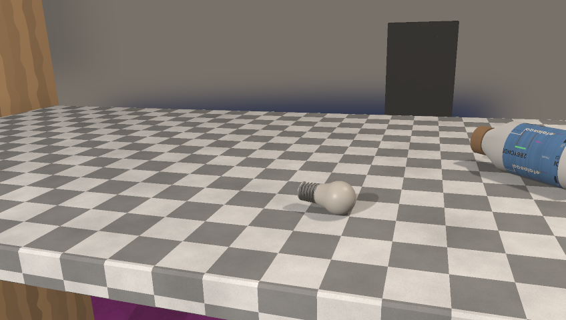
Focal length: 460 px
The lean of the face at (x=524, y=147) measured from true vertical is 21 degrees.
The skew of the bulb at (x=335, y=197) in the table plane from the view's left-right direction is 34 degrees.
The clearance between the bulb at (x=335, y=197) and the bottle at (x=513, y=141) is 17.0 cm.
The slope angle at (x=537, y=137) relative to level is 40 degrees.
